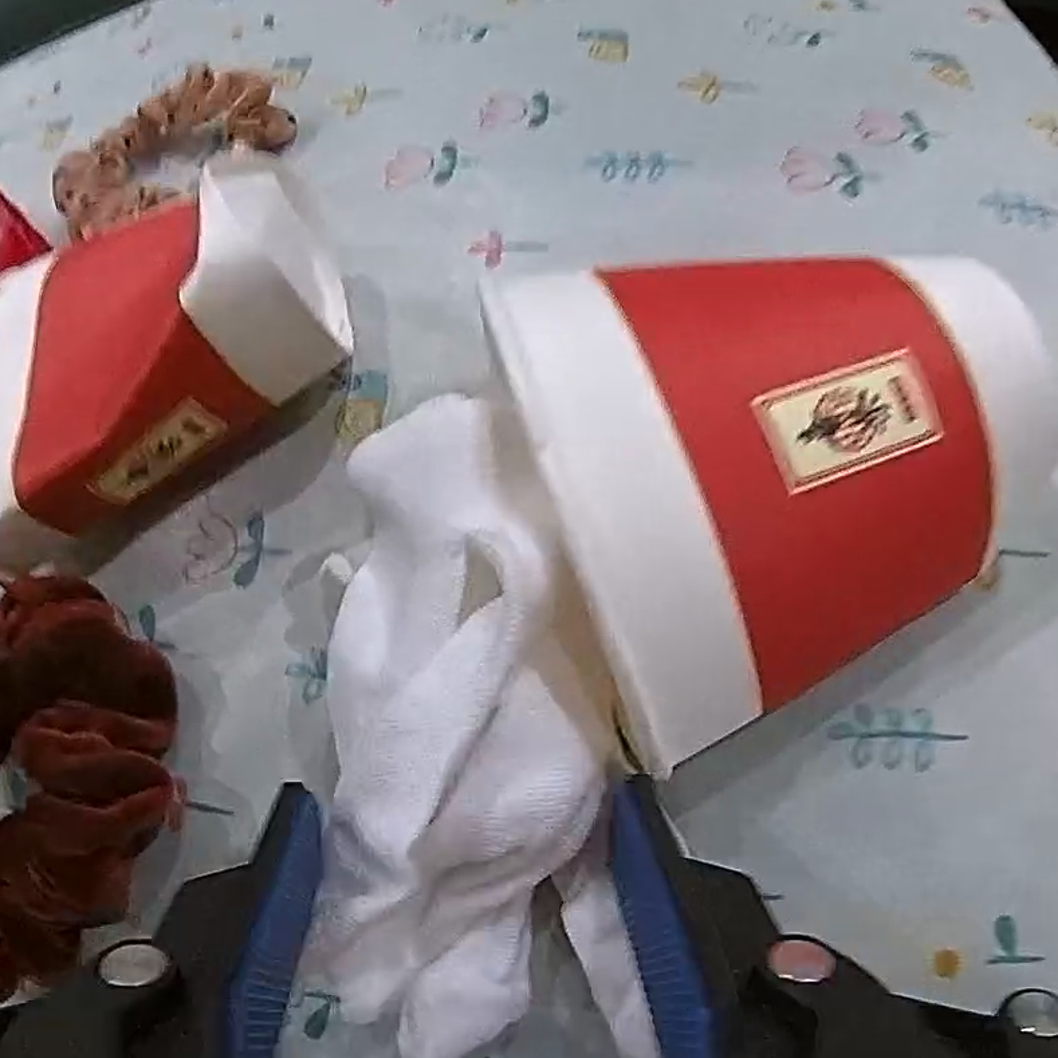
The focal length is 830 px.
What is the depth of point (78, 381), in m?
0.148
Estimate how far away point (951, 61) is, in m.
0.171
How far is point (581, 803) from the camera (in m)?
0.114
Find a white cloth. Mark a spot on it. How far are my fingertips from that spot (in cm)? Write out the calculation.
Where the fingertips would meet: pixel (474, 830), depth ≈ 12.9 cm
White cloth: pixel (474, 731), depth ≈ 11.1 cm
Ahead = object depth − fingertip depth = 11.1 − 12.9 = -1.8 cm
Right of the fingertips ≈ 0.0 cm
Down from the fingertips ≈ -1.9 cm
Straight-line distance = √(ahead² + right² + down²) = √((-1.8)² + 0.0² + (-1.9)²) = 2.6 cm
